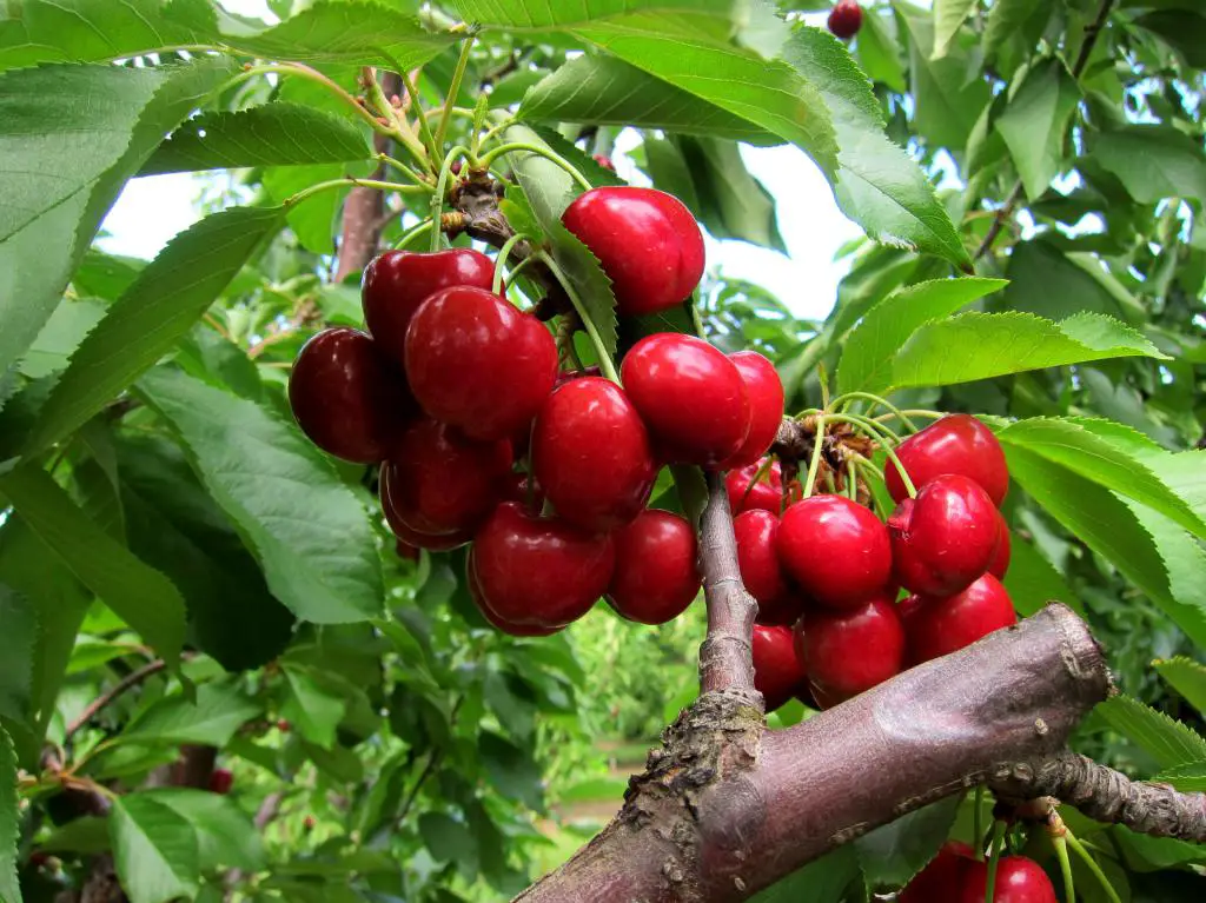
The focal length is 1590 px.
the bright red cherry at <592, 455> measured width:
20 millimetres
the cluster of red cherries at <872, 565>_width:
56 millimetres
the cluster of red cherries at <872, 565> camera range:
292 millimetres
